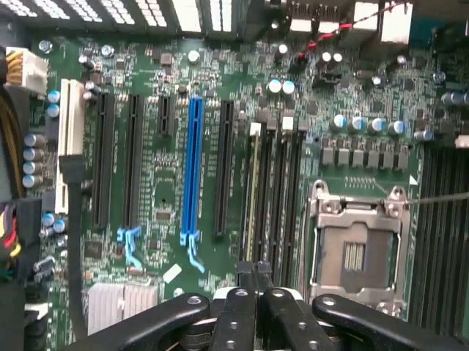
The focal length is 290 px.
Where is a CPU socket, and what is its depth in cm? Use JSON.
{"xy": [355, 252], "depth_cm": 20.3}
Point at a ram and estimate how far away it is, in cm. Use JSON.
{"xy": [254, 190], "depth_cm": 19.9}
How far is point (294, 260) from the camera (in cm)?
20.4
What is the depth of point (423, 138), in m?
0.196
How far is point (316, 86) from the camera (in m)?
0.199
